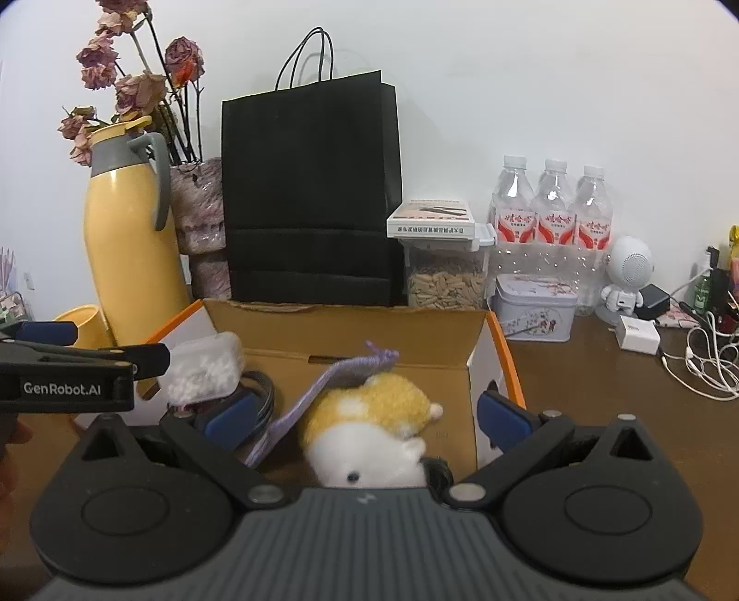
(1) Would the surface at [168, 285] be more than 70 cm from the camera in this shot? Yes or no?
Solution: no
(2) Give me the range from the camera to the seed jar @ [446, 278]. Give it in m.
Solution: 0.417 m.
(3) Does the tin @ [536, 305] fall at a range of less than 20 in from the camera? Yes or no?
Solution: yes
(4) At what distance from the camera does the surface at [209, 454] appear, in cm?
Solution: It's about 6.6 cm away.
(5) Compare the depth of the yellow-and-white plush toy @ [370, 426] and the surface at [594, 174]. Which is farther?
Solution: The surface at [594, 174], I'd say.
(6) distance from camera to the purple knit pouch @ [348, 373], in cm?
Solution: Depth: 24.7 cm.
